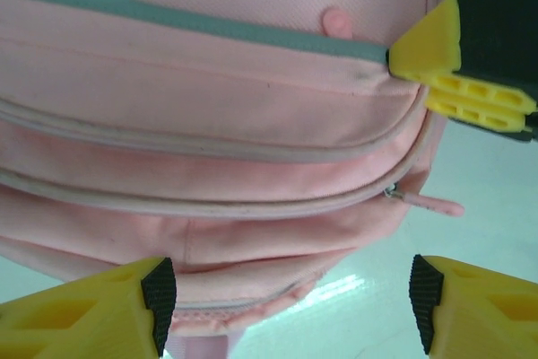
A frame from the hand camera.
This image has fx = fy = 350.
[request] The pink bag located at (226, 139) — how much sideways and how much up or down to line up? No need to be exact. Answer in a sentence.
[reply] The planar move that aligns the end effector with the pink bag located at (226, 139) is 30 millimetres to the left and 3 millimetres up.
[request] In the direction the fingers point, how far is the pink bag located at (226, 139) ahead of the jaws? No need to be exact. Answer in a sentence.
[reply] Only counting the approach direction, the pink bag located at (226, 139) is forward of the fingertip plane by 78 millimetres.
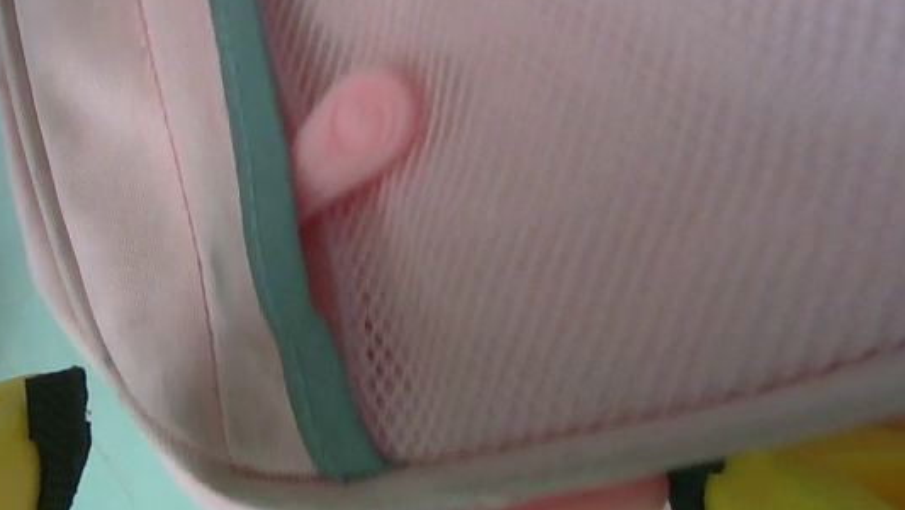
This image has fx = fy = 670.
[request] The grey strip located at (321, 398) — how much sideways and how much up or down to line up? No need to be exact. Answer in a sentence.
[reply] The planar move that aligns the end effector with the grey strip located at (321, 398) is 7 millimetres to the left and 5 millimetres up.
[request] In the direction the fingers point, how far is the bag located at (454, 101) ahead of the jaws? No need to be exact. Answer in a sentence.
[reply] Only counting the approach direction, the bag located at (454, 101) is forward of the fingertip plane by 15 millimetres.
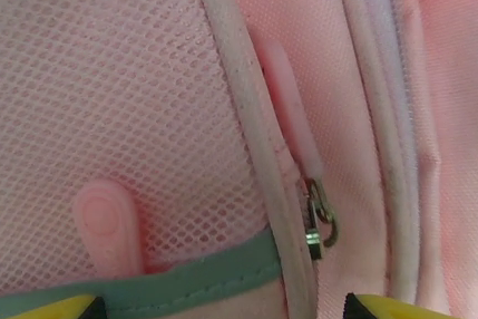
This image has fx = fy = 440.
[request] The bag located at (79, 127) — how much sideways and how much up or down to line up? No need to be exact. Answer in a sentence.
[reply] The planar move that aligns the end effector with the bag located at (79, 127) is 29 millimetres to the left and 39 millimetres up.
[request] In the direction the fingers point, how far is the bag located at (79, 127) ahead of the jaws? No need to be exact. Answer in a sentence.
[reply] Only counting the approach direction, the bag located at (79, 127) is forward of the fingertip plane by 12 millimetres.
